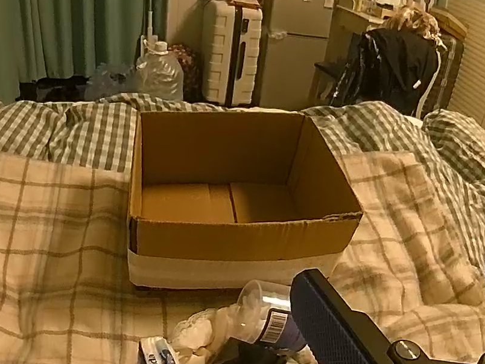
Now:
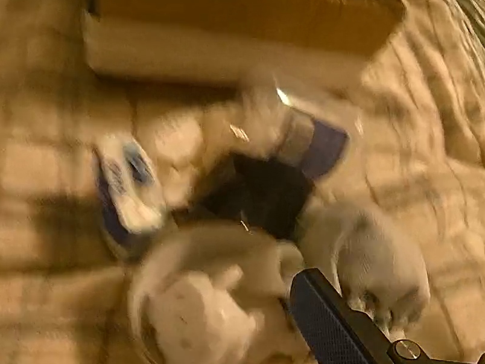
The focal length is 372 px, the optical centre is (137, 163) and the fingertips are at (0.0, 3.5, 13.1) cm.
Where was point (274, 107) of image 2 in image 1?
[259, 308]
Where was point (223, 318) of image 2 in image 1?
out of view
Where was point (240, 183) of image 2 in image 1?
[235, 360]
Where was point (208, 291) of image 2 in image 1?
out of view
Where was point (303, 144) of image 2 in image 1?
[278, 332]
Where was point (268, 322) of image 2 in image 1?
out of view
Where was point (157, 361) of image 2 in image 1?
out of view
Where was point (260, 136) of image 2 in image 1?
[250, 327]
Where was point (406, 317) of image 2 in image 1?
out of view
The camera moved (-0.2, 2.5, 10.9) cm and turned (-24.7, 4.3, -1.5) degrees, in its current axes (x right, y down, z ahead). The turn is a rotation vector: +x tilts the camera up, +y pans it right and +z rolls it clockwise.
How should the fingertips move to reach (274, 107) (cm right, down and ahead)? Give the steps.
Match in image 1: (259, 308)
Lens distortion: too large to triangulate
Estimated depth: about 19.9 cm
Right of the camera: about 7.8 cm
Down from the camera: about -3.2 cm
From the fingertips = (right, down, depth) - fingertips = (7.8, -3.2, 19.9) - (0.0, 3.5, 13.1) = (7.8, -6.7, 6.8) cm
If I closed now, would that point be between the fingertips? no
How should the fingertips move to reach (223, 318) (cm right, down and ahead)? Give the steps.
Match in image 1: out of view, so can't triangulate
Estimated depth: about 13.4 cm
Right of the camera: about 3.3 cm
Down from the camera: about 6.1 cm
From the fingertips = (right, down, depth) - fingertips = (3.3, 6.1, 13.4) - (0.0, 3.5, 13.1) = (3.3, 2.6, 0.3) cm
If I closed now, would that point be between the fingertips? no
